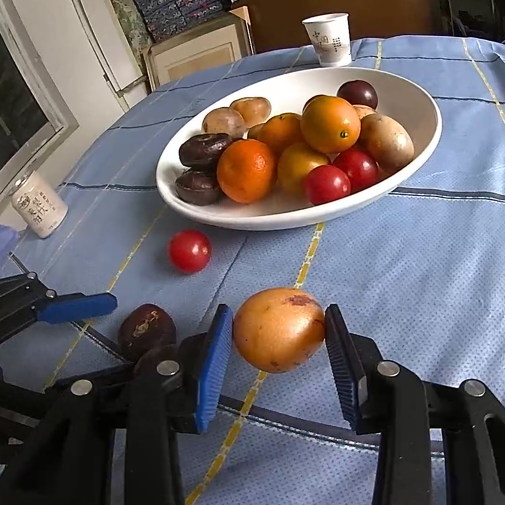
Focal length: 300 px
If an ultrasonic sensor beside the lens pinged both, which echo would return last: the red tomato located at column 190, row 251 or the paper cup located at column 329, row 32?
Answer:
the paper cup
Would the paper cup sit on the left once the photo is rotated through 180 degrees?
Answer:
yes
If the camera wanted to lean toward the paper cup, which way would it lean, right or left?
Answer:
right
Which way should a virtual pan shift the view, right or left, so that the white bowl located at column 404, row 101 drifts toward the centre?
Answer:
right
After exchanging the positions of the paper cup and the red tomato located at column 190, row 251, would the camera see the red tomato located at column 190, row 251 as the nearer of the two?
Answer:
no
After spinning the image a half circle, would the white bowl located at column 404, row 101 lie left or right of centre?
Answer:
left
